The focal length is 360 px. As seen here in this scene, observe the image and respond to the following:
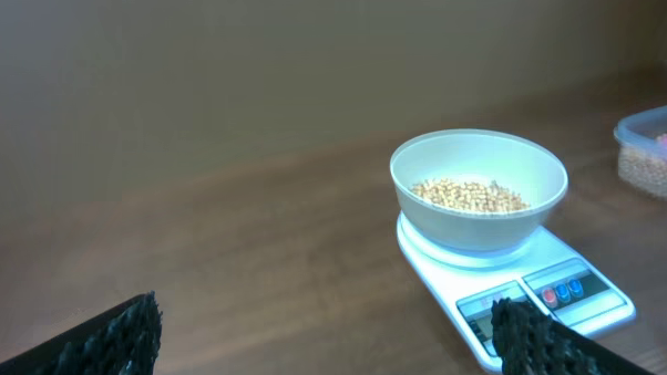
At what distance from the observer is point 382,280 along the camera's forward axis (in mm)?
383

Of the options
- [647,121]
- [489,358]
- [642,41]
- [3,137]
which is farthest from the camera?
[642,41]

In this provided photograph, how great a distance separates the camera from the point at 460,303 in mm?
322

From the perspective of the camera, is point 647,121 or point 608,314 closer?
point 608,314

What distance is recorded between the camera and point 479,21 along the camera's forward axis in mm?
654

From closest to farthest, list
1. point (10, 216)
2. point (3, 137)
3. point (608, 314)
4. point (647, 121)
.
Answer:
point (608, 314), point (647, 121), point (3, 137), point (10, 216)

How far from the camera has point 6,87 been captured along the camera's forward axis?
1.592 ft

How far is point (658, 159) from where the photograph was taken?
41.9cm

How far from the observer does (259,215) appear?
1.667ft

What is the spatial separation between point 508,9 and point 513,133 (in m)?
0.238

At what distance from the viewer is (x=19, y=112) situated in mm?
503

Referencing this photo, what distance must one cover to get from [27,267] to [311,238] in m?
0.379

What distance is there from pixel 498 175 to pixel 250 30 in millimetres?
409

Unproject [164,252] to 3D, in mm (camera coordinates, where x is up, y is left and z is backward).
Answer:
(-84, 218, -462)

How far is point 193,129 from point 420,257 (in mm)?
422

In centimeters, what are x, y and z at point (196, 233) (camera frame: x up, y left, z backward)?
(-6.3, 18.6, -48.8)

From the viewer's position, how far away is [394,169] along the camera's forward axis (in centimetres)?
38.4

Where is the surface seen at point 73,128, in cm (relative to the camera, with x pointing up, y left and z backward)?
(8.8, 38.8, -53.4)

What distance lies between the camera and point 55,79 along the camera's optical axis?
49.8 centimetres

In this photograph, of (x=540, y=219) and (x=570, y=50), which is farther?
(x=570, y=50)

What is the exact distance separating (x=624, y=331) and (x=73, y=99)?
2.318 ft

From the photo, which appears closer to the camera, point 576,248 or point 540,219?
point 540,219

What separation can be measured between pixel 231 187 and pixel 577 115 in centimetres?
63.6
